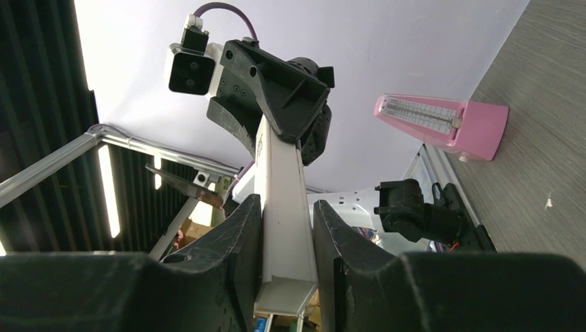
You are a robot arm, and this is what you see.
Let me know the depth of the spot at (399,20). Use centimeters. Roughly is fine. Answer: Seen from the camera, the spot at (399,20) lies at a depth of 63 centimeters.
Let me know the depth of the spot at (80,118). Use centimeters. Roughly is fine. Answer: Seen from the camera, the spot at (80,118) lies at a depth of 255 centimeters.
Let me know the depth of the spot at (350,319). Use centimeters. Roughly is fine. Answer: Seen from the camera, the spot at (350,319) lies at a depth of 6 centimeters.
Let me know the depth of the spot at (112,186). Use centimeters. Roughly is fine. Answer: Seen from the camera, the spot at (112,186) lies at a depth of 314 centimeters.
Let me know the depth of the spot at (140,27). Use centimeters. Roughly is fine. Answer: Seen from the camera, the spot at (140,27) lies at a depth of 74 centimeters.
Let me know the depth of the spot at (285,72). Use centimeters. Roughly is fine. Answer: Seen from the camera, the spot at (285,72) lies at a depth of 26 centimeters.
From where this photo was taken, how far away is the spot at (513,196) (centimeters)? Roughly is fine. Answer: From the lens, the spot at (513,196) is about 42 centimeters away.
